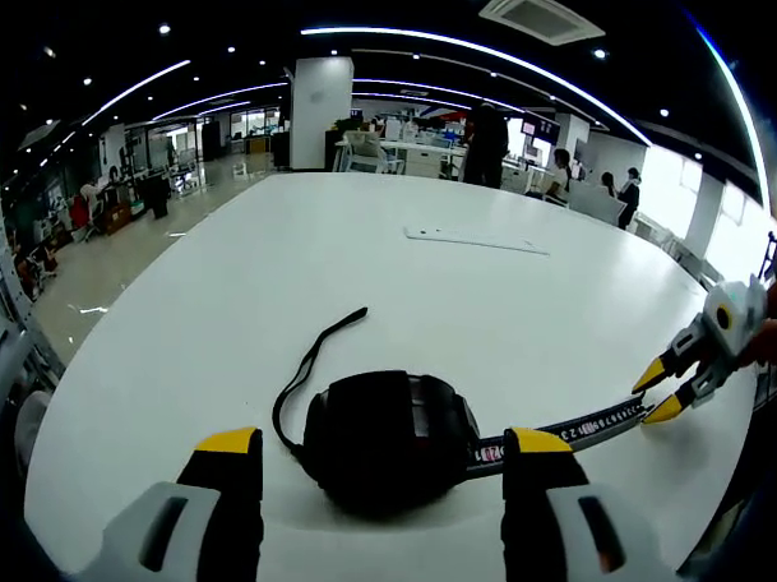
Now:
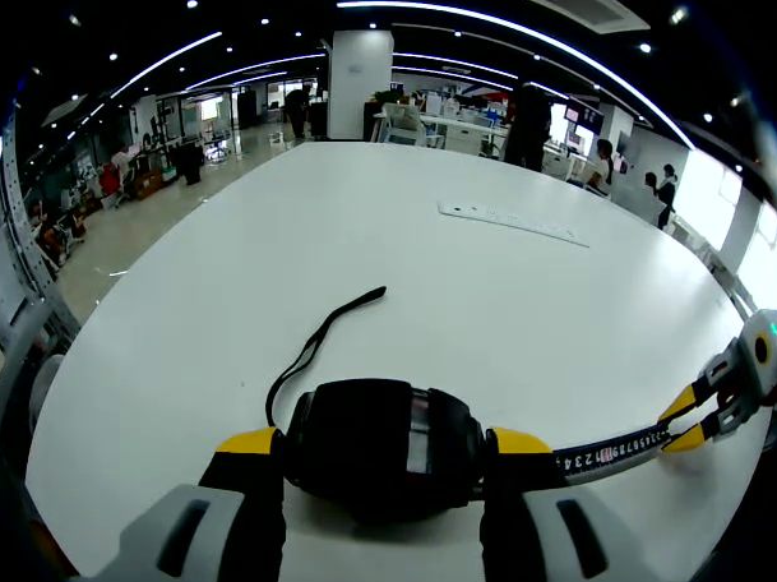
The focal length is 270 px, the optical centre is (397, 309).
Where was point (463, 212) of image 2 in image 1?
[429, 235]
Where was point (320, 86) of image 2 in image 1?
[282, 115]
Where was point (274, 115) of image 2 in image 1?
[238, 146]
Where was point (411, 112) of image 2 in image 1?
[371, 139]
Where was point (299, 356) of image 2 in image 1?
[297, 372]
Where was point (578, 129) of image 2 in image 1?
[535, 141]
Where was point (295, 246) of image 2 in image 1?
[278, 276]
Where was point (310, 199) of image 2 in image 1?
[286, 230]
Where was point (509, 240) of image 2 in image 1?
[474, 256]
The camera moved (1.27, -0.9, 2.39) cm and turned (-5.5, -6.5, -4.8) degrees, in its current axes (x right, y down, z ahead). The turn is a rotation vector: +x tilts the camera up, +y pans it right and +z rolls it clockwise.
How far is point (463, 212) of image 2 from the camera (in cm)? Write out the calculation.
In image 1: (429, 235)
Lens distortion: small
With the camera's turn undone = (429, 235) rotated by (5.5, 6.5, 4.8) degrees = (470, 209)
Disparity in x = 470 - 463 = 7 px, too small to triangulate
Depth ~ 40.1 cm
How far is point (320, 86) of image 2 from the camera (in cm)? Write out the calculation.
In image 1: (282, 115)
Lens distortion: too large to triangulate
Depth ~ 396.7 cm
